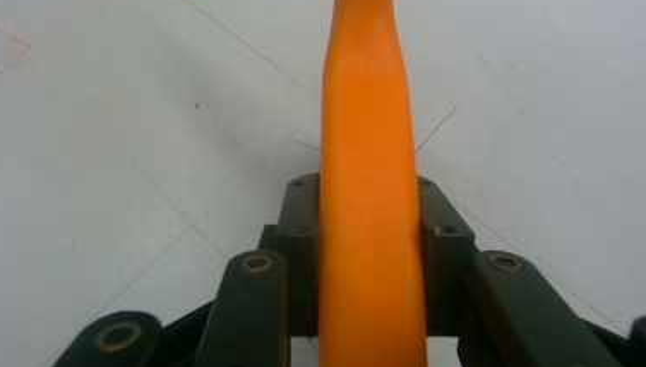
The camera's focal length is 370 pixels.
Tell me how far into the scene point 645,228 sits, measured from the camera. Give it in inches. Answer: 7.0 inches, roughly.
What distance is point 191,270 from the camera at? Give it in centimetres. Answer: Looks like 16.7 centimetres.
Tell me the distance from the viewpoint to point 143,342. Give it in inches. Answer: It's 2.2 inches away.
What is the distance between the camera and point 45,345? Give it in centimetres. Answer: Looks like 15.4 centimetres.
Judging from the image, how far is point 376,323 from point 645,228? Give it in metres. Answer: ~0.178 metres
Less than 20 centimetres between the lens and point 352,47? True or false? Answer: True
